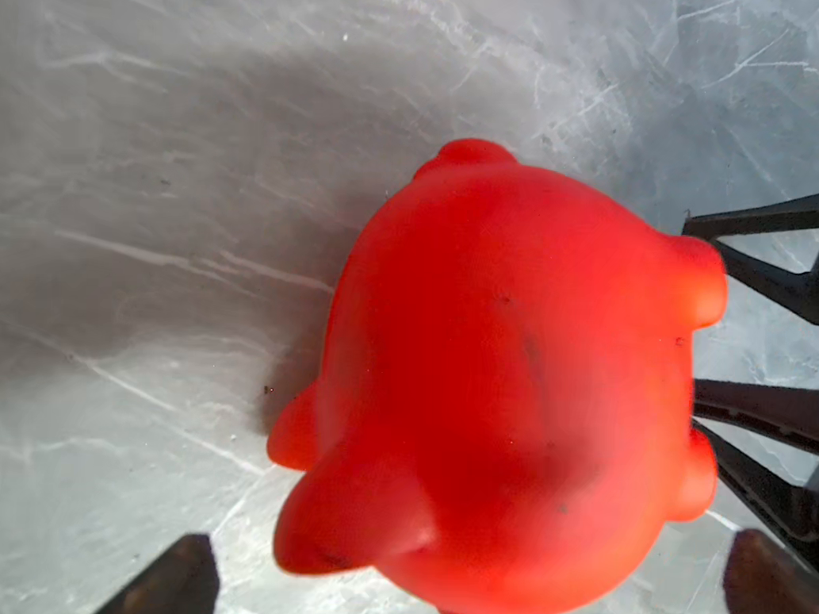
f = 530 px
Question: How far away does the pig at (498, 384) sit from the point where this was shot? Answer in centimeters. Just the number.
Answer: 10.0

Question: What translation, sideways and vertical only, points the jaws at the pig at (498, 384)? Answer in centimeters. Just the number. Use signs: + is right and down.
Answer: [+0.4, -2.4]

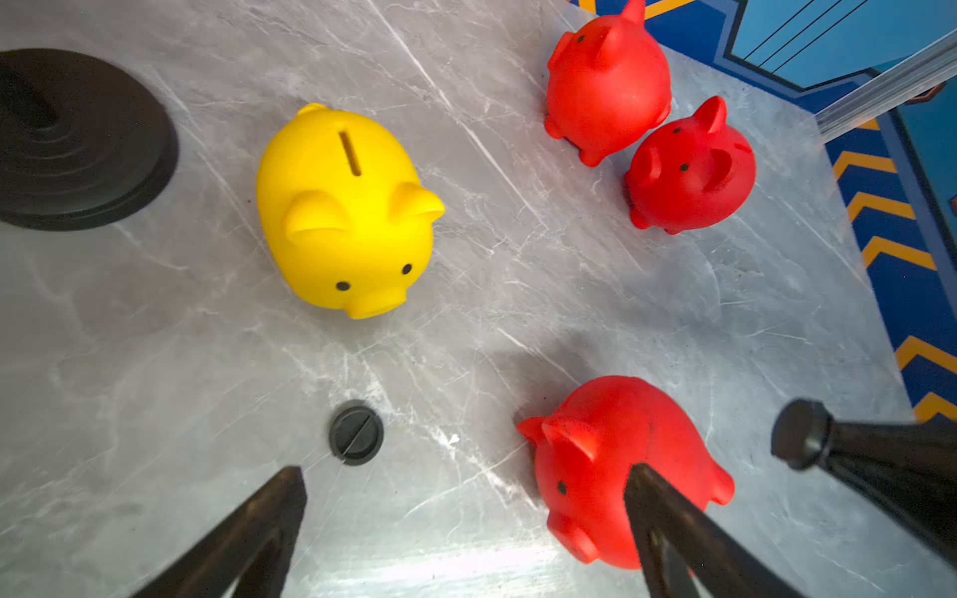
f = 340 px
Question: How far away does the microphone stand at (78, 139) sit from the point where this was shot? Answer in centimeters. Just the number.
Answer: 20.4

Question: What translation, sideways and vertical only, points the jaws at the microphone stand at (78, 139)? Answer in centimeters. Just the number. Use signs: + is right and down.
Answer: [-23.8, -7.5]

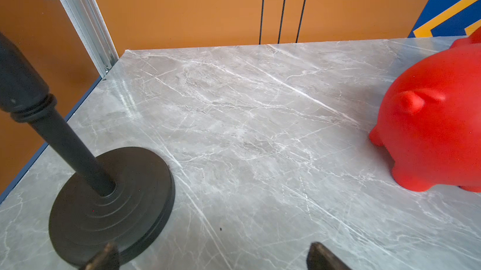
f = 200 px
Question: How far away does the red piggy bank at (441, 127) sit from the point where this was shot? Answer in centimeters. Just the number.
Answer: 13.7

Question: What translation, sideways and vertical only, points the jaws at the red piggy bank at (441, 127)? Answer in centimeters. Just the number. Count right and down as positive.
Answer: [+15.9, -3.5]

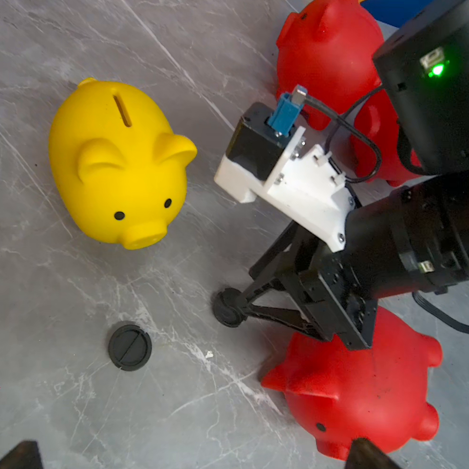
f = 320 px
Question: How far away does the yellow piggy bank at (120, 164) sit from the point where this was shot? Answer in centimeters. Just the number.
Answer: 20.1

Question: What translation, sideways and vertical only, points the jaws at the yellow piggy bank at (120, 164)? Answer in centimeters. Just the number. Count right and down as positive.
Answer: [-4.8, -5.6]

